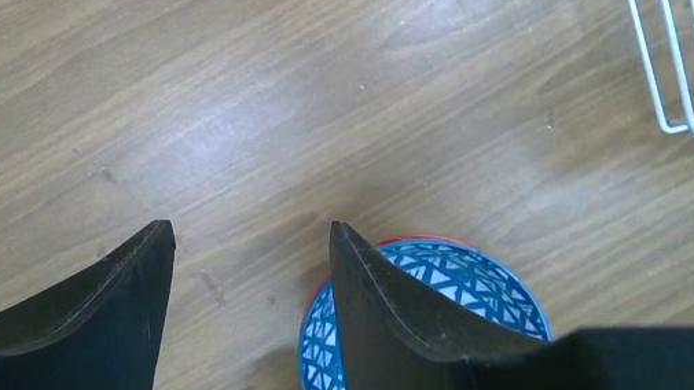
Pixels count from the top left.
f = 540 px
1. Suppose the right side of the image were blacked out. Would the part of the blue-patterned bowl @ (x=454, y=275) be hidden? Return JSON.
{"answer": "yes"}
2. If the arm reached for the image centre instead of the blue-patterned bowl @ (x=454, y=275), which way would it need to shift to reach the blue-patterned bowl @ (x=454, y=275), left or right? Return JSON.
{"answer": "right"}
